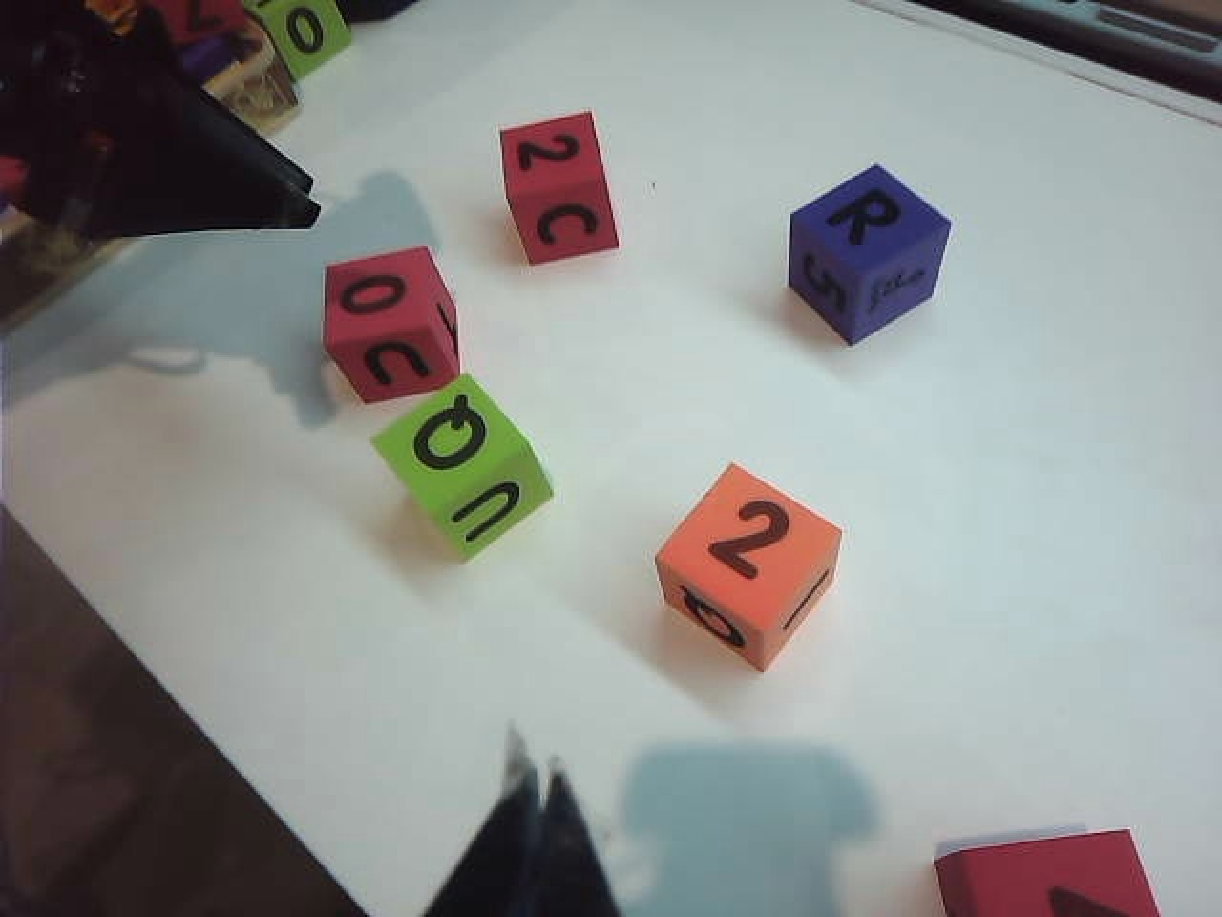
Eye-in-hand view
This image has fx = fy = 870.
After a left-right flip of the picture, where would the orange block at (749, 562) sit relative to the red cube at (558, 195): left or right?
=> Left
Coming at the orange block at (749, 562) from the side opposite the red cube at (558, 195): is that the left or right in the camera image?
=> Right
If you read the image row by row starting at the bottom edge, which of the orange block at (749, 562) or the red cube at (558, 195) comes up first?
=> The orange block
